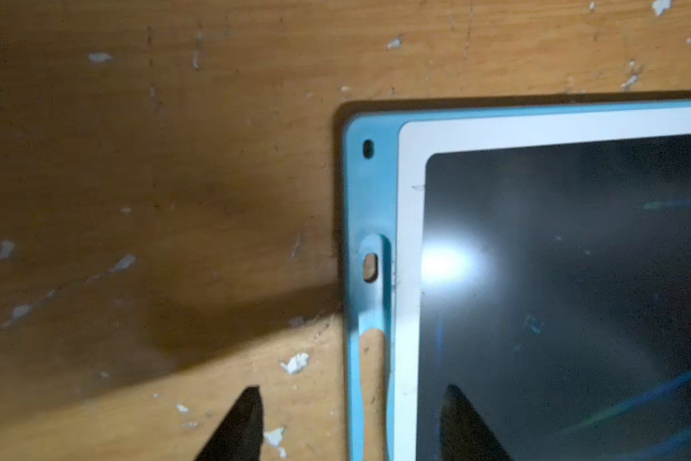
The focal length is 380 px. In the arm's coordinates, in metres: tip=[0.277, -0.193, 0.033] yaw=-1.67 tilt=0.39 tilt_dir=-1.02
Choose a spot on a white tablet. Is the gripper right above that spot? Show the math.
White tablet: at (622, 255)
Where the gripper would land: (319, 345)
Error right in the image ≈ 0.115 m
Error up in the image ≈ 0.014 m
Image right, in the arm's axes = (cos(yaw), sin(yaw)) = (cos(-1.67), sin(-1.67)) = (-0.099, -0.995)
Image up, in the arm's axes = (-sin(yaw), cos(yaw)) = (0.995, -0.099)
Move = error right × image right + error up × image up = 0.115 × (-0.099, -0.995) + 0.014 × (0.995, -0.099) = (0.003, -0.116) m
Goal = tip + move = (0.277, -0.193) + (0.003, -0.116) = (0.280, -0.309) m
Length of the move = √(0.003² + (-0.116)²) = 0.116 m
Lined up (within 0.02 m)? 0.116 ≥ 0.02, so no
